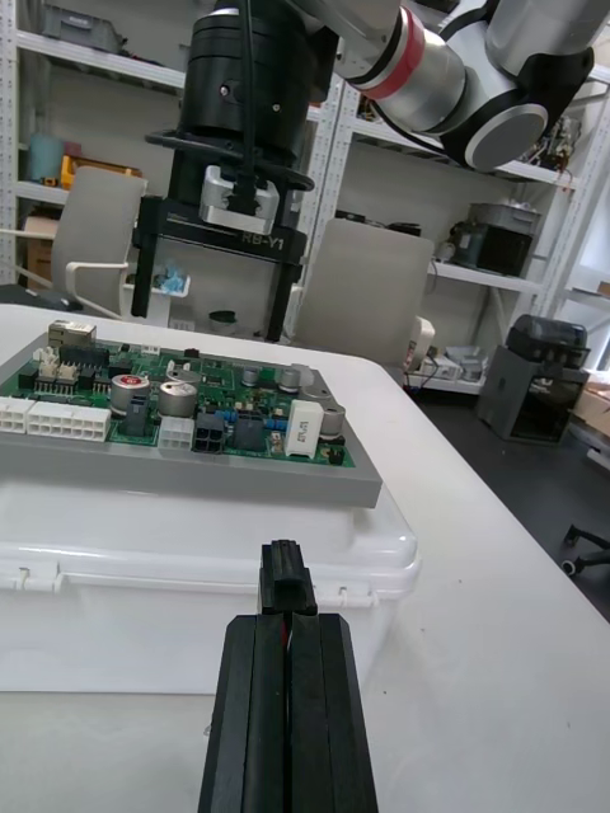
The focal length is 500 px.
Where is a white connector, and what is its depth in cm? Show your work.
Position in the image: (170, 433)
Endpoints: (158, 432), (193, 435)
Span in the image = √((193 - 158)² + (435 - 432)²) = 35 px
Real span ≈ 1.5 cm
Depth = focal length · real span / span in the image = 500 · 1.5 / 35 = 21.4 cm
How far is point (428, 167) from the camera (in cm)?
286.3
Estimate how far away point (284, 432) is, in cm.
25.6
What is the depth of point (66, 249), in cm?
179.0
